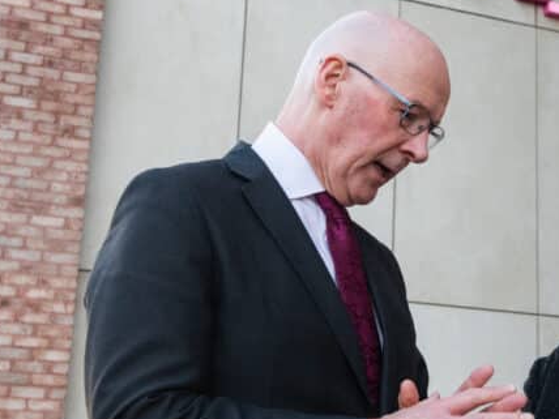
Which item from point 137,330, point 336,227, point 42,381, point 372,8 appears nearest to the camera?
point 137,330

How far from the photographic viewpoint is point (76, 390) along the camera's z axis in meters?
7.64

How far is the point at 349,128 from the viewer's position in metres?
2.24

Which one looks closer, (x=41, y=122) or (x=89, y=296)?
(x=89, y=296)

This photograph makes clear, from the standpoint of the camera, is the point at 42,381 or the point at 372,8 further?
the point at 372,8

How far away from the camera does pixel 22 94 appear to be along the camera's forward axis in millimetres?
7833

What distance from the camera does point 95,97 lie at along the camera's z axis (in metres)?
8.10

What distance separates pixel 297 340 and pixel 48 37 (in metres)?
6.31

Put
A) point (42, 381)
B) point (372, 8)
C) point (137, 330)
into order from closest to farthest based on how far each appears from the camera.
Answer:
point (137, 330)
point (42, 381)
point (372, 8)

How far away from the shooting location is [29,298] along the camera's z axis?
24.9ft

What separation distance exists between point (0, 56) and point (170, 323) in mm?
6214

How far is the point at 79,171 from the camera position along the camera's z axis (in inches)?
308

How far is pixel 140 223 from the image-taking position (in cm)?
198

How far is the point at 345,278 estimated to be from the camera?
7.19ft

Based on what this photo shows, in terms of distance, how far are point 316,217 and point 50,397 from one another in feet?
18.2

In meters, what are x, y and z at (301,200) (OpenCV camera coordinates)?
(0.04, -0.02, 2.26)

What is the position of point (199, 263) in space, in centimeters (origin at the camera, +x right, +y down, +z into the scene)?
(-13, 9, 197)

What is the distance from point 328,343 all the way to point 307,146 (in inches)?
17.2

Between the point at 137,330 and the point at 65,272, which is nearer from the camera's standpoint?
the point at 137,330

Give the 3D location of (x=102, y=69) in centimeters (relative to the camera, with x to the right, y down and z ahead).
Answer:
(-122, -97, 816)

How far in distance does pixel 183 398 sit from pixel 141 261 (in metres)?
0.25

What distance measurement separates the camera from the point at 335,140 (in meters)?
2.25

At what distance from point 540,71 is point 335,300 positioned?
24.8 feet
